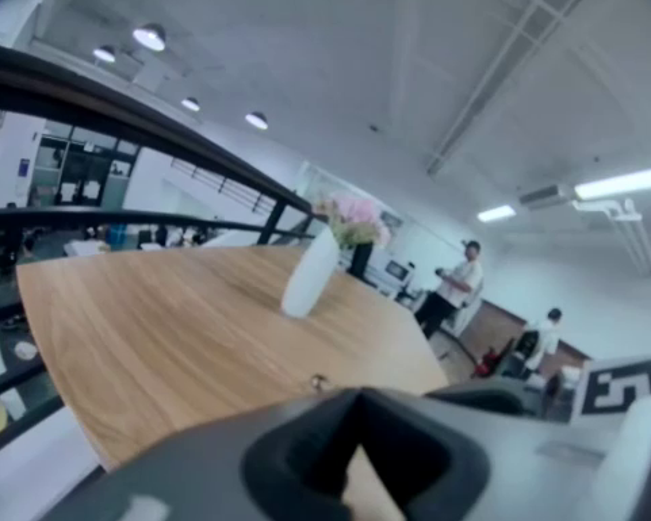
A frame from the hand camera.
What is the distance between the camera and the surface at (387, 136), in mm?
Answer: Close to 4317 mm.
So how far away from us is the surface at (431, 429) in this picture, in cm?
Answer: Around 5 cm.
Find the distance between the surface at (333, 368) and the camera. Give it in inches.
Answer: It's roughly 13 in from the lens.
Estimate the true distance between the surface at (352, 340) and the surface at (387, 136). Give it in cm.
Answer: They're about 515 cm apart.
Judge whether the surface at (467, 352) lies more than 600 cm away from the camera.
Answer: No.
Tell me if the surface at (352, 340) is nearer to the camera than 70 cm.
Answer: Yes.
